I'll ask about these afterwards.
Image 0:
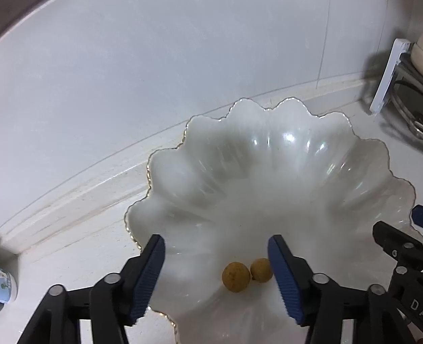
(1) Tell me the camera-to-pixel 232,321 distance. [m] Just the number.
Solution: 0.145
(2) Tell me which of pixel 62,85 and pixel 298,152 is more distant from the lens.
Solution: pixel 298,152
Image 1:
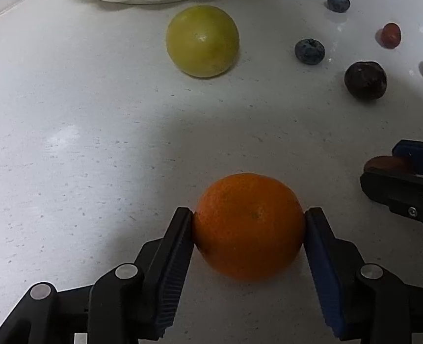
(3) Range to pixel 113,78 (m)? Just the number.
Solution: 0.211
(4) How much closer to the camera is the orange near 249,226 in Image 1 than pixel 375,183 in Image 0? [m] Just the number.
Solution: 0.076
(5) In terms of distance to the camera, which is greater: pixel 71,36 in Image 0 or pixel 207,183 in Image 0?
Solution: pixel 207,183 in Image 0
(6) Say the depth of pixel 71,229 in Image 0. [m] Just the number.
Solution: 0.243
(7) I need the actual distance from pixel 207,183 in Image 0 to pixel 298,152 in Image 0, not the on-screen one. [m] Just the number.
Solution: 0.118
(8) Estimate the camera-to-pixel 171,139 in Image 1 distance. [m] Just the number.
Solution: 0.178
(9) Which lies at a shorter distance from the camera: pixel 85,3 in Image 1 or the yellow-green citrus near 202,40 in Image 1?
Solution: yellow-green citrus near 202,40 in Image 1
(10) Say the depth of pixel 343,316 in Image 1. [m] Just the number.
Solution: 0.063
